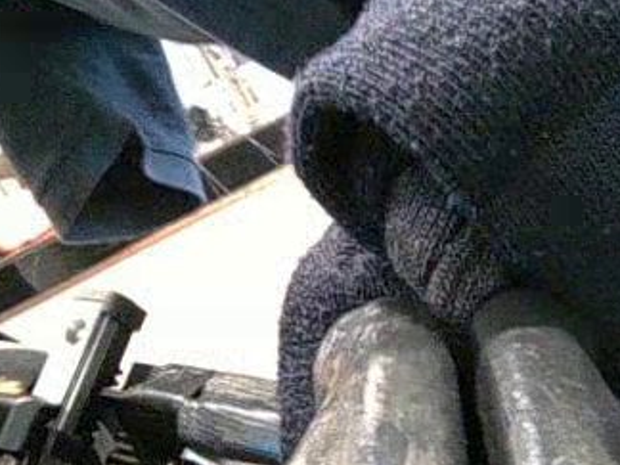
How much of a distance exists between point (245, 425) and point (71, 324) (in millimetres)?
38

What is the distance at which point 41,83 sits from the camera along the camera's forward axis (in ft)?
1.72

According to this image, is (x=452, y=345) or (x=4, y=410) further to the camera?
(x=4, y=410)

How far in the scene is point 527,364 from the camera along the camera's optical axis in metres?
0.07

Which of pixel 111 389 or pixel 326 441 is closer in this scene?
pixel 326 441

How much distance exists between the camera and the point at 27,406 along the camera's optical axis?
14.6 centimetres

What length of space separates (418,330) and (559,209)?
0.02 m

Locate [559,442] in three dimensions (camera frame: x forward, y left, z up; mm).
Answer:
(59, -20, -17)

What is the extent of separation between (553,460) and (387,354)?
2.1cm

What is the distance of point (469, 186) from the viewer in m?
0.08

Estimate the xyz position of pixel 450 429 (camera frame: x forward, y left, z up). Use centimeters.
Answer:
(6.4, -1.2, -1.7)

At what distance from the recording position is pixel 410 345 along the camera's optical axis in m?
0.08

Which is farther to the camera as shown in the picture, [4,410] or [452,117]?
[4,410]

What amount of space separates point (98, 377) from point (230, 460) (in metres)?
0.03

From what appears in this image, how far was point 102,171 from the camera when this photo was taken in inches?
21.55

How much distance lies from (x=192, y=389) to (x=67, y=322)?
0.089 ft

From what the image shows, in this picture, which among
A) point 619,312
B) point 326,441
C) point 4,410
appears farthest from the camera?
point 4,410

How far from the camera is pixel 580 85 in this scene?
8.1cm

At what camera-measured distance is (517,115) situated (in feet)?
0.27

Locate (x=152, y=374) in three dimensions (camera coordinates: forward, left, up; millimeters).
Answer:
(165, 33, -30)

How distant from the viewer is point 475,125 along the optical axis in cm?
8.1

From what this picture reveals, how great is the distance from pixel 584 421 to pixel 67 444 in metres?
0.11

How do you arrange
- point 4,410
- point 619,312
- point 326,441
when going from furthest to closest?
point 4,410, point 619,312, point 326,441
